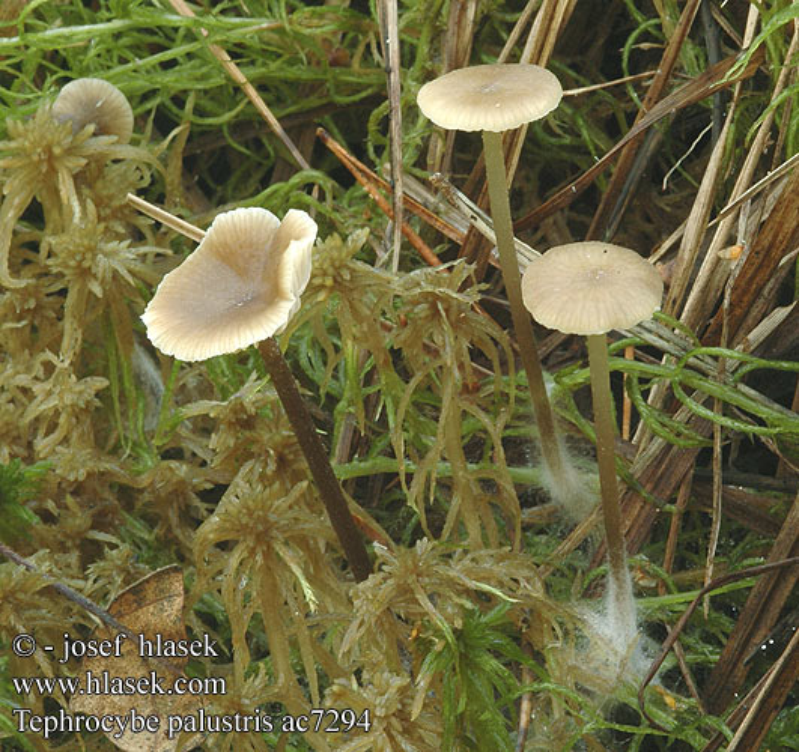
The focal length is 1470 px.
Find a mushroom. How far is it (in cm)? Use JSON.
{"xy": [492, 118], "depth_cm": 19.0}
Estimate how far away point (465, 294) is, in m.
0.21
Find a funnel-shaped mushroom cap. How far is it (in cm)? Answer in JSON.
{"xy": [233, 285], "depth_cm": 19.6}
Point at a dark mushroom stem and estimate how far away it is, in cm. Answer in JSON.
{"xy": [516, 306], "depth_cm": 21.2}
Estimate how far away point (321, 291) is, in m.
0.21
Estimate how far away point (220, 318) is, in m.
0.19
